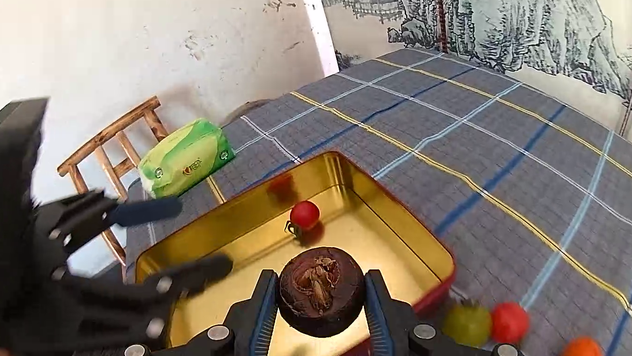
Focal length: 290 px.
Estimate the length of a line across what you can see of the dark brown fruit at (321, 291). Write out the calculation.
True size ≈ 3.8 cm
Edge pixels: (321, 247), (321, 338)
Size in the image = 338 − 247 = 91 px
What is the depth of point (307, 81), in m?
1.106
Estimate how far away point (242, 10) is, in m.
0.811
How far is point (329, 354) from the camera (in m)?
0.195
